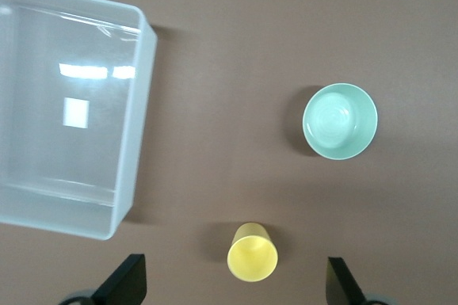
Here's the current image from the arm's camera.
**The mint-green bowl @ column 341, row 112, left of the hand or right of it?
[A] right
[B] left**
[A] right

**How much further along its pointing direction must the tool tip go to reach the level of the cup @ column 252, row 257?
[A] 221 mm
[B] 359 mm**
[B] 359 mm

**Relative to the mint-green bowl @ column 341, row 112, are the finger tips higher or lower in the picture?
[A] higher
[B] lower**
[B] lower

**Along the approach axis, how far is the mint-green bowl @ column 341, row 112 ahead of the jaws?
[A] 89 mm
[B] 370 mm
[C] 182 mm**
[B] 370 mm

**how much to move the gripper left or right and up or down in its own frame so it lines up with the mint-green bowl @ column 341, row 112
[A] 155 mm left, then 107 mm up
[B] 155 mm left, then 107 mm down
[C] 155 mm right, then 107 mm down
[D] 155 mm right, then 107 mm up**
[D] 155 mm right, then 107 mm up

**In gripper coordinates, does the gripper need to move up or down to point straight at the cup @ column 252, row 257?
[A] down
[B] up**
[A] down

